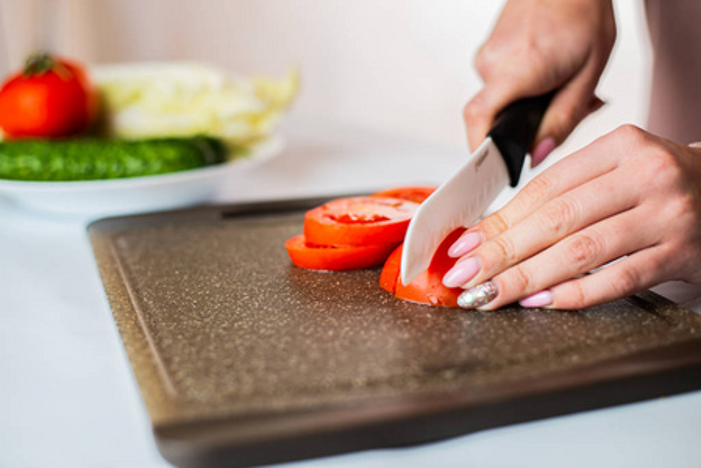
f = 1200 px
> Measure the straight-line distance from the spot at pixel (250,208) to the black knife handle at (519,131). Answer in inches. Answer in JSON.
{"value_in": 8.4}
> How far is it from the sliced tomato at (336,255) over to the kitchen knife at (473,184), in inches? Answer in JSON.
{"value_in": 3.5}
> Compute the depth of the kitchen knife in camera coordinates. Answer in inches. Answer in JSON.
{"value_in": 26.8}
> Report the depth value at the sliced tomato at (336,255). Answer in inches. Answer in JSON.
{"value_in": 27.5}
